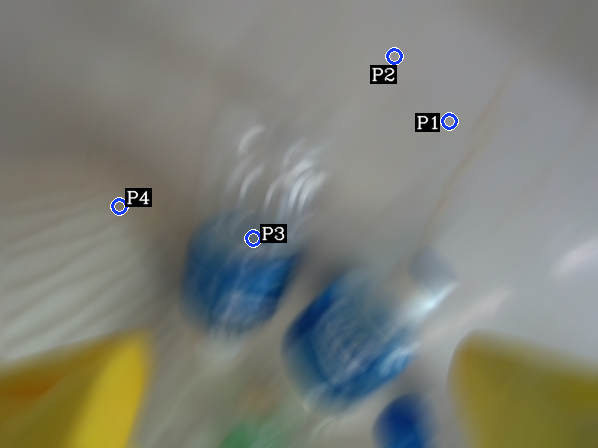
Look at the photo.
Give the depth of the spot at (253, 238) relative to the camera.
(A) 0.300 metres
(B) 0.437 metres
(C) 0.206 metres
(C)
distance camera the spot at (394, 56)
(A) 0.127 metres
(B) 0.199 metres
(B)
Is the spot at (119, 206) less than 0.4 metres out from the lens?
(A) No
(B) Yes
(B)
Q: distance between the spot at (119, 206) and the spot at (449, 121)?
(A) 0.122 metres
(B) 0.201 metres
(B)
